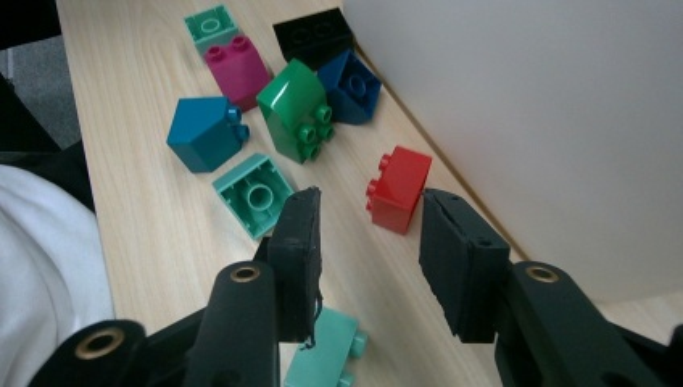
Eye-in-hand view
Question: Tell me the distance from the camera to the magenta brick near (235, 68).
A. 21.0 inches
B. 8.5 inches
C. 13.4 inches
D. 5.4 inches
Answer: B.

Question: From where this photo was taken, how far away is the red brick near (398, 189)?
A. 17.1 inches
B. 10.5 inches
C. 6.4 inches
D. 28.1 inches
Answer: C.

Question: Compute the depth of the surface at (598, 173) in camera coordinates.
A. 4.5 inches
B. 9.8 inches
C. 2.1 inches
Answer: A.

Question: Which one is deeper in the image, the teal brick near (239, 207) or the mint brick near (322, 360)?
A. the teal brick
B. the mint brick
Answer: A.

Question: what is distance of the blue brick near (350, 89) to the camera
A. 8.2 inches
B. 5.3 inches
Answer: A.

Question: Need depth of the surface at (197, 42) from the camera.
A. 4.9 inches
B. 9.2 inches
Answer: B.

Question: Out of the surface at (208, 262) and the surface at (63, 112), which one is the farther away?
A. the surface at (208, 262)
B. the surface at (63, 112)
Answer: B.

